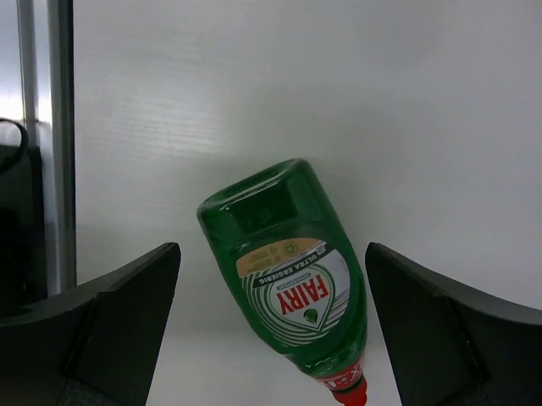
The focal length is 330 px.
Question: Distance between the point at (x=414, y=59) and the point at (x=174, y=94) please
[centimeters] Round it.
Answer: Roughly 18 centimeters in a straight line.

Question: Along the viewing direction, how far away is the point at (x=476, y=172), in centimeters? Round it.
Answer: About 26 centimeters.

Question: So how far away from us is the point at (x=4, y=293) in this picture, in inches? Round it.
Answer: Roughly 9 inches from the viewpoint.

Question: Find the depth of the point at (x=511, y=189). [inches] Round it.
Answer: Approximately 11 inches.

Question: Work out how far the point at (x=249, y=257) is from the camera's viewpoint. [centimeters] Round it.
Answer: That's 22 centimeters.

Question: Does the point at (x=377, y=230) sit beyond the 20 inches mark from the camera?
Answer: No

